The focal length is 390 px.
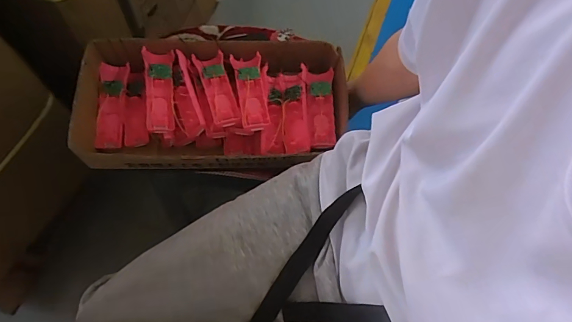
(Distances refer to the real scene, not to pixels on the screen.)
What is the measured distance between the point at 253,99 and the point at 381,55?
220 millimetres

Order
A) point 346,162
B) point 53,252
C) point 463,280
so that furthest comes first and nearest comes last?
point 53,252 > point 346,162 > point 463,280

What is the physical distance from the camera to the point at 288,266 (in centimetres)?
45.3

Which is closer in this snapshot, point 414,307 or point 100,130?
point 414,307

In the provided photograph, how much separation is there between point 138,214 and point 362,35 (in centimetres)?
99.2

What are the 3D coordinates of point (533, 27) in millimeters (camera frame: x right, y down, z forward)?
(125, -67, 194)

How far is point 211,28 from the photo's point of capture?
82.3 centimetres

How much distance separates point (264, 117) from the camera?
0.622 m

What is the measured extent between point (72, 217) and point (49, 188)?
112 millimetres

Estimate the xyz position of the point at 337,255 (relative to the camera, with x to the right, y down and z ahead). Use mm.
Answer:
(56, 102, 412)

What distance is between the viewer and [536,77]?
0.191 metres

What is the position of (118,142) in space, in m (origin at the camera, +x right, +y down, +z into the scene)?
(-0.290, -0.032, 0.674)

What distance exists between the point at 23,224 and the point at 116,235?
0.773ft

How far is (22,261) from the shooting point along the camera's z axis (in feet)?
3.326

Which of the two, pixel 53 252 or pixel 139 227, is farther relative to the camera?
pixel 139 227

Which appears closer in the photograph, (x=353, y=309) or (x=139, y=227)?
(x=353, y=309)

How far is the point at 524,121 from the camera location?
0.199 m

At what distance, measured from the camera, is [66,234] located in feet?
3.474

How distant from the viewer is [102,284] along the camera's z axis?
0.577m

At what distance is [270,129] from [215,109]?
0.097 m

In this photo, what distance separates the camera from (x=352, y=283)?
0.397 m

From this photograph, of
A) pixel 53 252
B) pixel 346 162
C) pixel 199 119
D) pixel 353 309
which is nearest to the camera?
pixel 353 309

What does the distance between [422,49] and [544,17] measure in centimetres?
9.5
